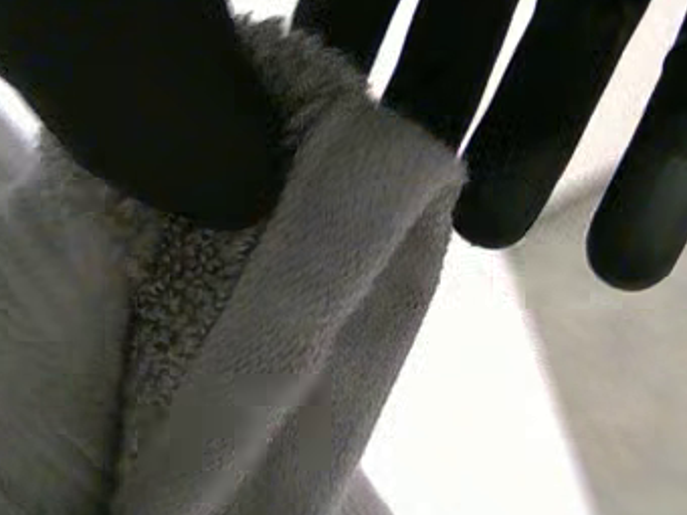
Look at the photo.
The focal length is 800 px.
Out of the spot at (x=566, y=297) and the spot at (x=542, y=45), closest to the camera is the spot at (x=542, y=45).
From the lens, the spot at (x=558, y=384) is about 0.770m away.
As the crow flies, the spot at (x=631, y=368) to the spot at (x=558, y=384) is 0.073m.
The camera is separated from the spot at (x=546, y=439) by 0.652m.
The camera depth at the spot at (x=631, y=368) is 0.735m.
